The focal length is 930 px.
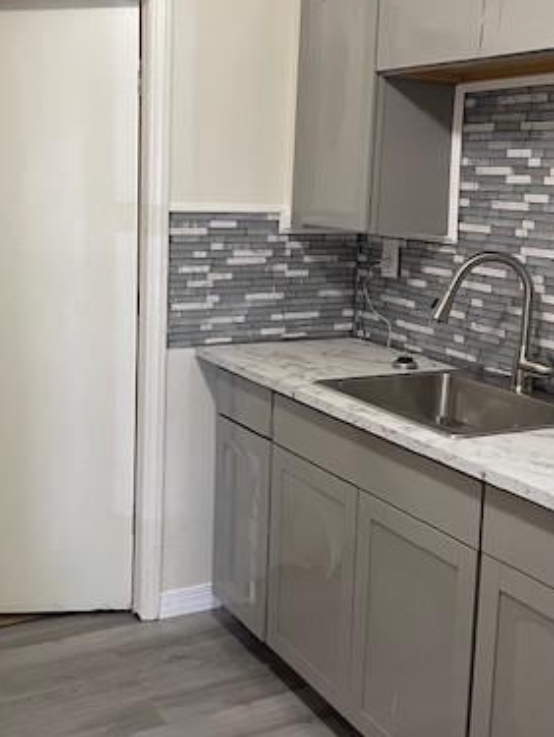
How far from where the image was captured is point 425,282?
2.94 meters

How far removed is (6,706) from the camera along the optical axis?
262 centimetres

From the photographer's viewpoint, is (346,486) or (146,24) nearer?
(346,486)

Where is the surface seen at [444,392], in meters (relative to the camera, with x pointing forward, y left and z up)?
(2.71, -0.48, -0.07)

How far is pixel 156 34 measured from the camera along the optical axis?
278 cm

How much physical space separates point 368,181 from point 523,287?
544 mm

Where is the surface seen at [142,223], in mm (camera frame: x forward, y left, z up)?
(2921, 425, 460)

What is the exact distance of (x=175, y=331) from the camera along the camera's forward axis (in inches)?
117

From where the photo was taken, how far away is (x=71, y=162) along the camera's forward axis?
283cm

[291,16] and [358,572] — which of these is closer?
[358,572]

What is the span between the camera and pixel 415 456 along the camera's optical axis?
2.09 metres

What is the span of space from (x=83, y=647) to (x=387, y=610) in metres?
1.17

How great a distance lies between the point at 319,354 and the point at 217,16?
1104 mm

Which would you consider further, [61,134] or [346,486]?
[61,134]

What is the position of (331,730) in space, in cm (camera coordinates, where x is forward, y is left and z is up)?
(256, -15, -97)

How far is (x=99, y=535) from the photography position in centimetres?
310

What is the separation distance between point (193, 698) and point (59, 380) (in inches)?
41.1

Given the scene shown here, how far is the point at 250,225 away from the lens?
3.03m

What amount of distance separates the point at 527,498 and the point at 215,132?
1.67 metres

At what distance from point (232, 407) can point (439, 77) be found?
1163mm

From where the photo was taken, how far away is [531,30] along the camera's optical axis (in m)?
2.04
